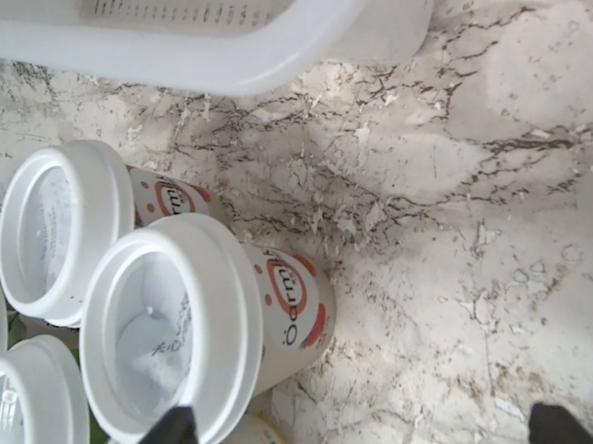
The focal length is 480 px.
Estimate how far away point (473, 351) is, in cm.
17.7
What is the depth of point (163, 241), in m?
0.152
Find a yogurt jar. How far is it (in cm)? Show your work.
Position in the image: (206, 318)
Edge pixels: (118, 240), (251, 396)
Apparent size = sqrt((251 - 118)^2 + (396 - 240)^2) = 205 px
True size ≈ 6.5 cm
Distance = focal length * true size / apparent size = 480 * 6.5 / 205 = 15.2 cm
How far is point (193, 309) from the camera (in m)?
0.141
